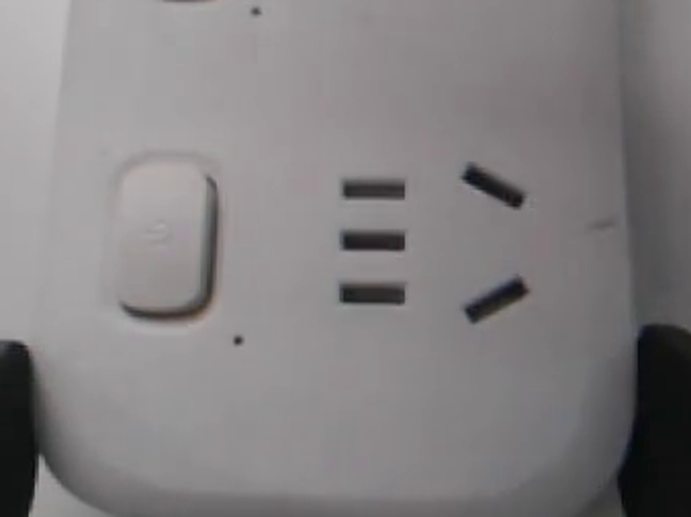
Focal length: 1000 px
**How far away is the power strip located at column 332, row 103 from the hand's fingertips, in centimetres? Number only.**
4.1

